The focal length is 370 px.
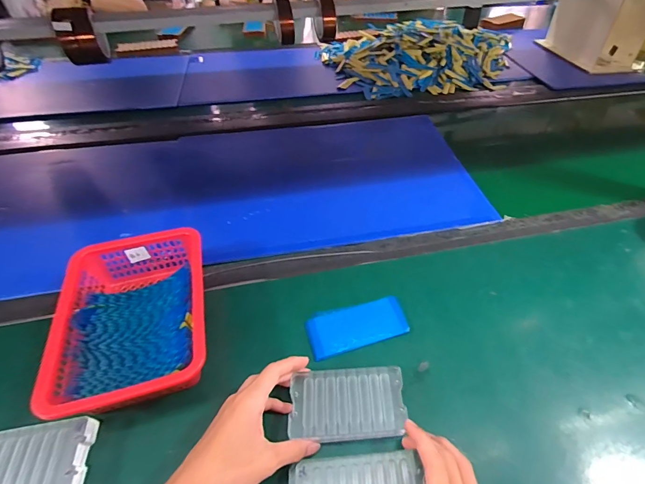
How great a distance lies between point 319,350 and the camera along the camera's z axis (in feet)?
1.47

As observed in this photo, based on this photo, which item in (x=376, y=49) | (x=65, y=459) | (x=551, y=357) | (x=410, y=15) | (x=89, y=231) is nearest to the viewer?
(x=65, y=459)

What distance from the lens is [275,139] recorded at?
2.657 ft

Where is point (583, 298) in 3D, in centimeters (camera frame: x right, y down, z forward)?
(37.0, 8.0, 48.4)

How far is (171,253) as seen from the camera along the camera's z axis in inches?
21.12

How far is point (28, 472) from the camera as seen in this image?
36.7cm

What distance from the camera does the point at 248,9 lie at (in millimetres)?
1377

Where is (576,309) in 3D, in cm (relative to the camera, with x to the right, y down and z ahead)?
(35.2, 9.4, 47.4)

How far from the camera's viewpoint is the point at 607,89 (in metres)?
0.98

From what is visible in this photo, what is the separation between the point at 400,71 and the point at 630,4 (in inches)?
27.83

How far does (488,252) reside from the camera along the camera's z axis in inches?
21.64

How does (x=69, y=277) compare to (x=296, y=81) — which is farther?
(x=296, y=81)

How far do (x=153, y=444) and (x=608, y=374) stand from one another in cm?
52.0

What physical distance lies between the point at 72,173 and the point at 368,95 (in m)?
0.66

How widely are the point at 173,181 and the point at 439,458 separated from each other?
24.74 inches

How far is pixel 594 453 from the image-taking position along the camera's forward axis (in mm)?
352

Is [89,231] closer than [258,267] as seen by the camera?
No

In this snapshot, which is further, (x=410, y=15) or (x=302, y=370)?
(x=410, y=15)

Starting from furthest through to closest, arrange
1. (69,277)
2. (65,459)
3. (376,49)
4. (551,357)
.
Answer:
(376,49) > (69,277) > (551,357) > (65,459)

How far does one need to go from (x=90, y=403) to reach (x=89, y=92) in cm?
87.3

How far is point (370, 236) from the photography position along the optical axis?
59.5 centimetres

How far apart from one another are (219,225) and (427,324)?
360 mm

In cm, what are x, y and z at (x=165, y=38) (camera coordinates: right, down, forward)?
(-48.0, -63.4, 120.4)
